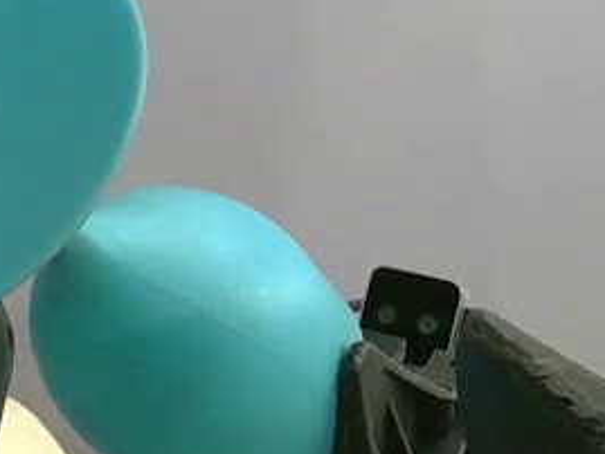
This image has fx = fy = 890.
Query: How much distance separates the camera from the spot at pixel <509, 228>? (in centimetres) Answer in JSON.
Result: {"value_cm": 69.0}
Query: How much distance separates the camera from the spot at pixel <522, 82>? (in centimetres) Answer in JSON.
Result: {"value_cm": 67.3}
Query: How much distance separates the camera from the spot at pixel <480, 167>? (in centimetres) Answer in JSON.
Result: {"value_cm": 68.4}
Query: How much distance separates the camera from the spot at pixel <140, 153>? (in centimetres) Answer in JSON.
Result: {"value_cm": 69.0}
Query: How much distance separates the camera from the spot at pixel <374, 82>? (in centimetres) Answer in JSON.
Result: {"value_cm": 67.7}
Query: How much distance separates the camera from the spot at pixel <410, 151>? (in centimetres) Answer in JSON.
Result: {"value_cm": 68.4}
